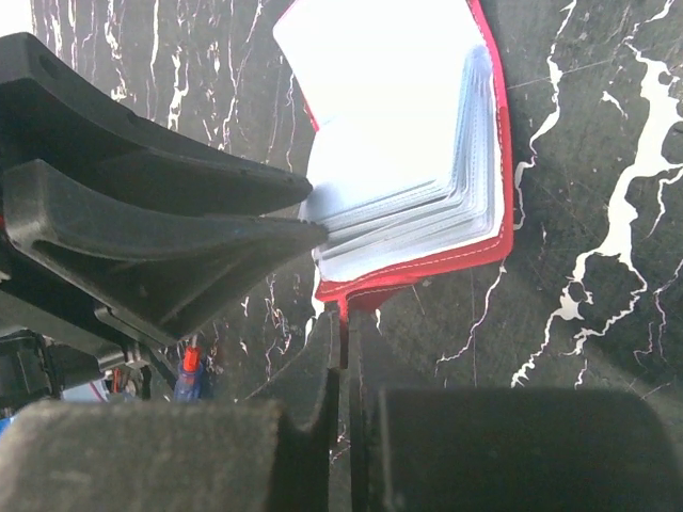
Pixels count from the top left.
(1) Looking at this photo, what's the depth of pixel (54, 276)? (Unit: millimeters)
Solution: Around 147 mm
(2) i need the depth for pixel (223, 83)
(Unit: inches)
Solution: Around 12.1 in
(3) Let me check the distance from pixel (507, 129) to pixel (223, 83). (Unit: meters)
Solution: Around 0.207 m
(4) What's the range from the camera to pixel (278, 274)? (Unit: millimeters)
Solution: Around 297 mm
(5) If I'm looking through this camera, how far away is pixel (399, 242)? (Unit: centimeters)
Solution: Around 17.0 cm
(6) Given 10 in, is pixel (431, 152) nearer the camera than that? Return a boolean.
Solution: True
